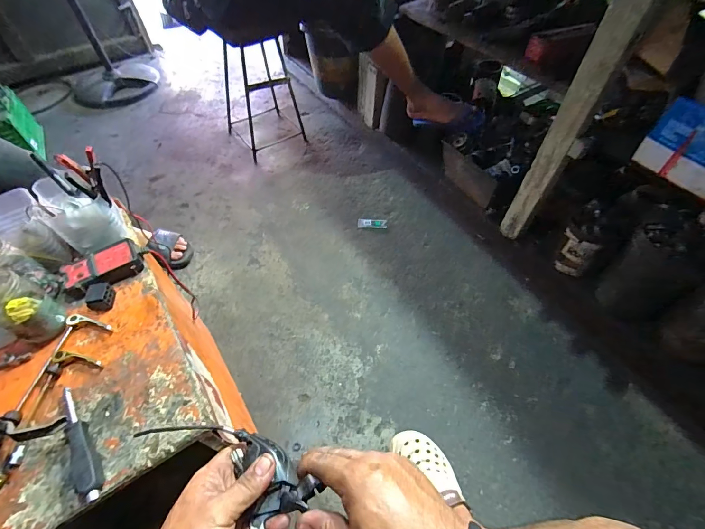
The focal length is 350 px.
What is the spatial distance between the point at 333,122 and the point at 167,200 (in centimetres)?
80.8

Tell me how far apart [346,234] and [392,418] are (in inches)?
24.19

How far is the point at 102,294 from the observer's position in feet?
1.70

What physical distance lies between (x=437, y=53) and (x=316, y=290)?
1.26 meters

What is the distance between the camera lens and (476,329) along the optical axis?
40.29 inches

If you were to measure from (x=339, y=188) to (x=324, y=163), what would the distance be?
0.17 m

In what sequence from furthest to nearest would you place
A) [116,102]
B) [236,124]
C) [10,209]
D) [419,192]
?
[116,102], [236,124], [419,192], [10,209]

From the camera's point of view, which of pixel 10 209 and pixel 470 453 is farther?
pixel 470 453

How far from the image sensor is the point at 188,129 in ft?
5.38

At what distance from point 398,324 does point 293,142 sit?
3.156ft

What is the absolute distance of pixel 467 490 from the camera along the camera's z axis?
79.1cm

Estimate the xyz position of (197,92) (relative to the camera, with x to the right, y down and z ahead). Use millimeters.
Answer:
(-794, -882, 1816)

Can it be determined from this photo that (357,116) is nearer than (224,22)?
No

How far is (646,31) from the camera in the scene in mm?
658

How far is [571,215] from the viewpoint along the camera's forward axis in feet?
3.25

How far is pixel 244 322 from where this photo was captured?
1045 millimetres

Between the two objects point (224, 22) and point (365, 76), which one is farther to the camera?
point (365, 76)

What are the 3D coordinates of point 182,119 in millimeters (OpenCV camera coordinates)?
(-809, -687, 1684)

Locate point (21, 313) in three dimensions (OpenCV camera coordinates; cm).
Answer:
(-43.6, 6.5, 46.7)

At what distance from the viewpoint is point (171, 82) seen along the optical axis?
1901mm

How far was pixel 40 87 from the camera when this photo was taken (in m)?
1.85

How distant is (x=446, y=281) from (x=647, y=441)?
62.3 cm

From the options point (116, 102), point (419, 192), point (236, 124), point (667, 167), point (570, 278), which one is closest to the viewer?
point (667, 167)
